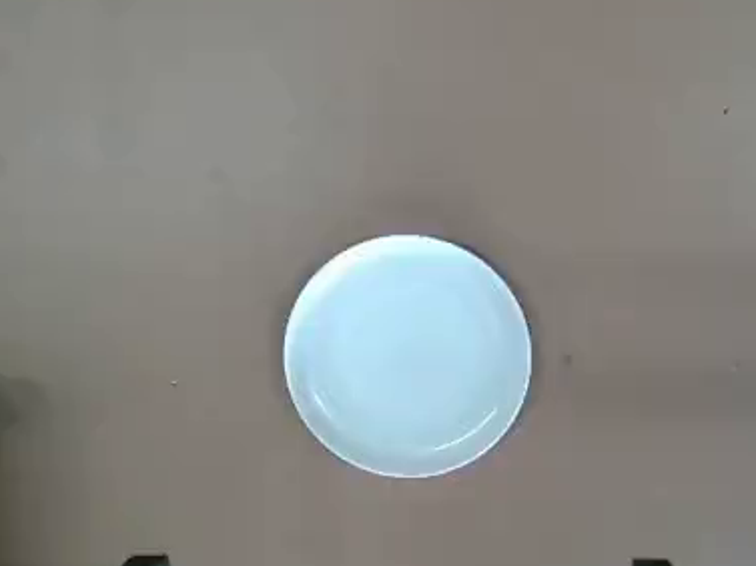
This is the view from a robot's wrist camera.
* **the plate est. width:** 18.4 cm
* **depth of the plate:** 58.8 cm
